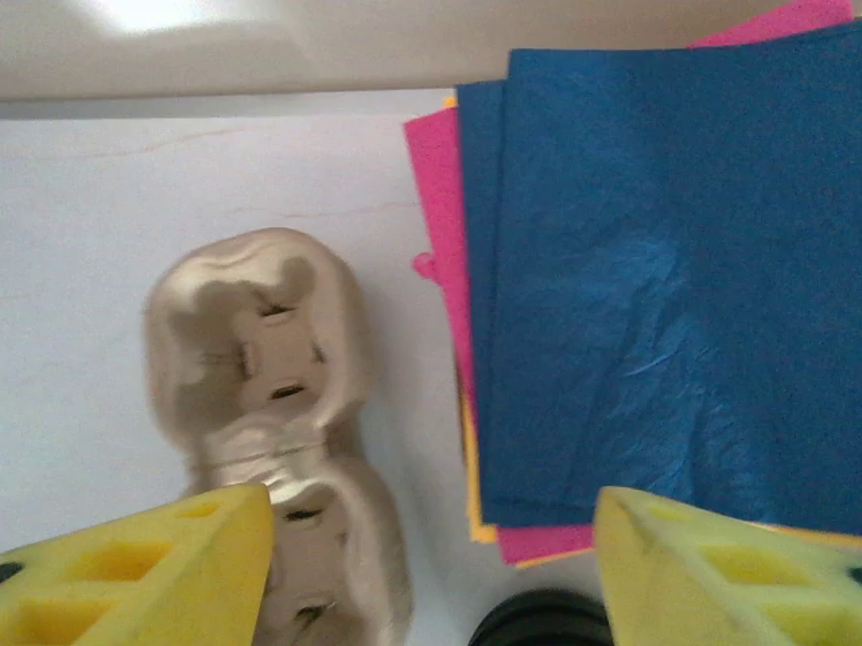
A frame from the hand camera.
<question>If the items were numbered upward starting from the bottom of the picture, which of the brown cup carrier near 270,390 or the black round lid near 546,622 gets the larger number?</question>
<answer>the brown cup carrier</answer>
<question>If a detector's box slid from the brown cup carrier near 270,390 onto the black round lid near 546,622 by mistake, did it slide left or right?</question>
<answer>right</answer>
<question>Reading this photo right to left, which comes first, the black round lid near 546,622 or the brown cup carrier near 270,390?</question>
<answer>the black round lid</answer>
